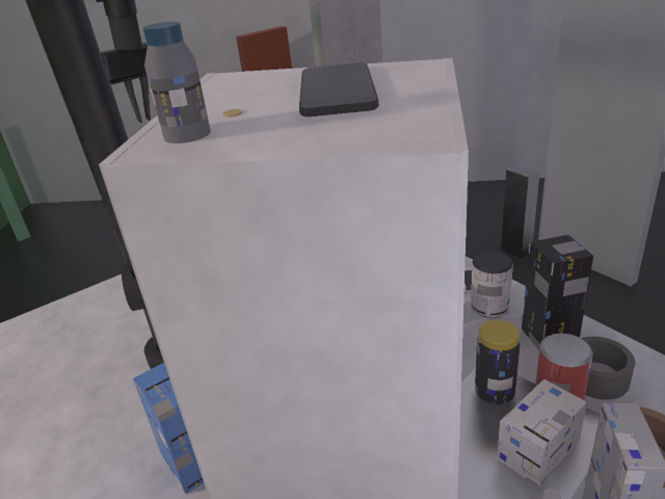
Need the closer of pixel (277, 215) and the can at (564, 363) to the camera. Return JSON. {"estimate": "pixel (277, 215)"}
Please determine how far apart the can at (564, 363) and the bottle at (175, 84) are. Report lengths in centimeters. Return JSON. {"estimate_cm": 66.4}
Tell me which of the bottle at (175, 84) and pixel (567, 110) is more distant from the lens. Return JSON. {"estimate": "pixel (567, 110)"}
Tell me the distance from the camera to pixel (295, 463). Report lengths in centimeters. Return JSON. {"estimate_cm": 63.3}
Does the camera see pixel (257, 95) at a greater distance than pixel (319, 134)? Return JSON. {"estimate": true}
